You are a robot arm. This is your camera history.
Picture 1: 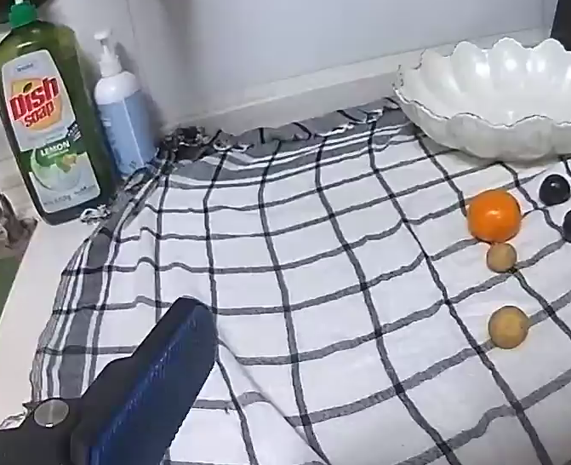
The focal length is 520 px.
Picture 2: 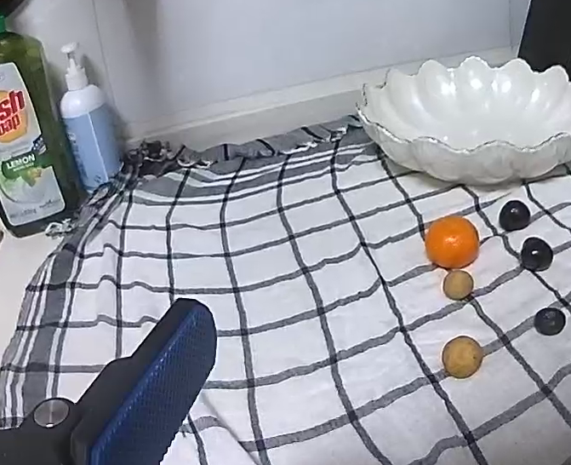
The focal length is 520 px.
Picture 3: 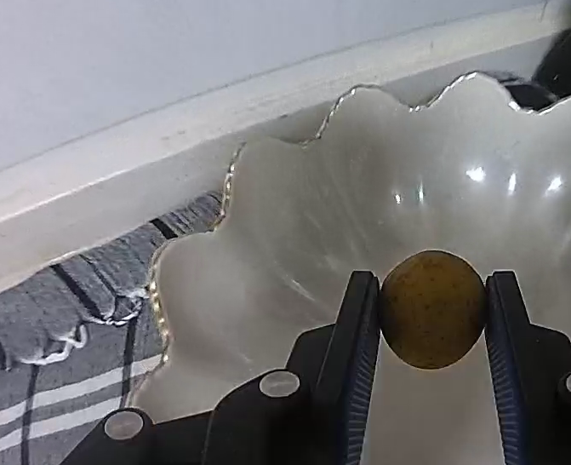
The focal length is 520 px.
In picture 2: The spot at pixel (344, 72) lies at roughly 27 in from the camera.
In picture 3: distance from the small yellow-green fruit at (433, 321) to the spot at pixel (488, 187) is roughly 7 in
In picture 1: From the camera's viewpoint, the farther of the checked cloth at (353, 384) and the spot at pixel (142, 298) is the spot at pixel (142, 298).
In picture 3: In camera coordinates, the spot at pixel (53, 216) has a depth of 11 in.
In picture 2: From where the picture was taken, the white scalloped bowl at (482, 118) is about 24 in away.
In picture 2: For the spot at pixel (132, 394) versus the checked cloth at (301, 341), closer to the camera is the spot at pixel (132, 394).
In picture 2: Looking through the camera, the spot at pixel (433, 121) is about 25 in away.
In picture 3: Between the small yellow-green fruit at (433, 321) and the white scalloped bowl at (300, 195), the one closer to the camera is the small yellow-green fruit.
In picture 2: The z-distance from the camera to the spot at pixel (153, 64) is 25 in.
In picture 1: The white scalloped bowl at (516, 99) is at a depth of 24 in.
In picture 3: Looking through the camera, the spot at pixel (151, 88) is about 10 in away.
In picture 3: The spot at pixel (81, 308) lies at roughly 11 in from the camera.
